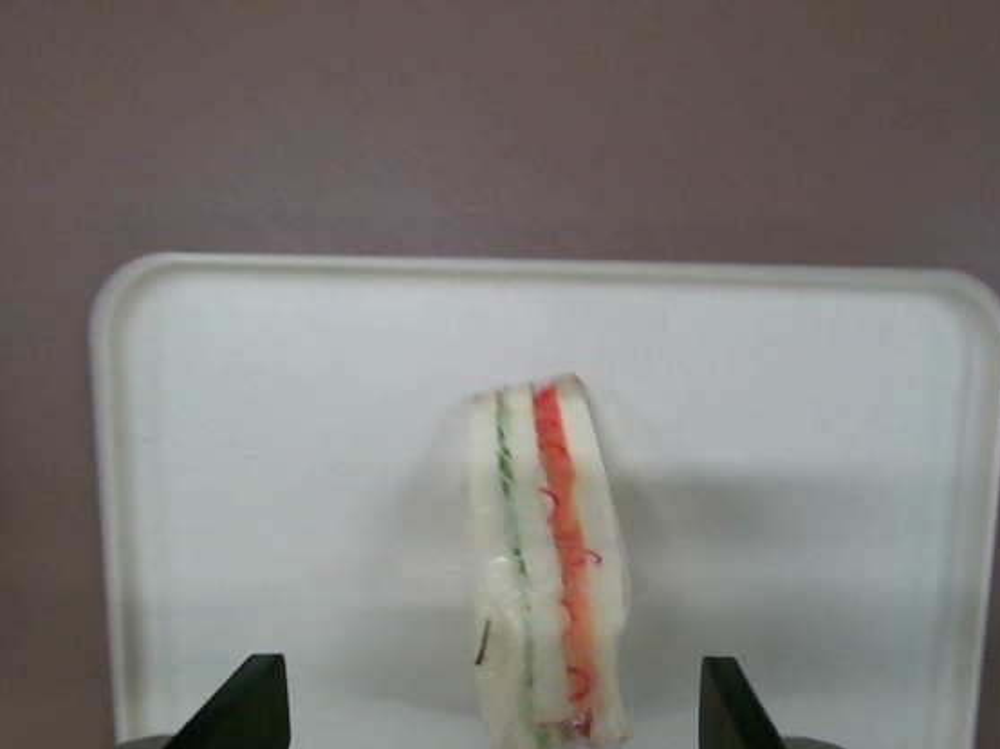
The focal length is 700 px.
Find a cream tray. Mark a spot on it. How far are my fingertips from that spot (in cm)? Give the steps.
Where the fingertips would meet: pixel (499, 666), depth ≈ 16.3 cm
Cream tray: pixel (242, 452), depth ≈ 29.7 cm
Ahead = object depth - fingertip depth = 29.7 - 16.3 = 13.4 cm
Right of the fingertips ≈ -11.9 cm
Down from the fingertips ≈ -4.8 cm
Total distance = sqrt(ahead^2 + right^2 + down^2) = sqrt(13.4^2 + (-11.9)^2 + (-4.8)^2) = 18.6 cm
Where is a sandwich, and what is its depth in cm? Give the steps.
Pixel: (547, 578)
Edges: (473, 584), (626, 575)
Size in pixels = sqrt((626 - 473)^2 + (584 - 575)^2) = 153 px
Physical size ≈ 5.5 cm
Depth = focal length * physical size / size in pixels = 700 * 5.5 / 153 = 25.2 cm
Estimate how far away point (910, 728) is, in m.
0.32
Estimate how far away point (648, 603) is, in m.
0.31
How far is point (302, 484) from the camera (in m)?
0.30
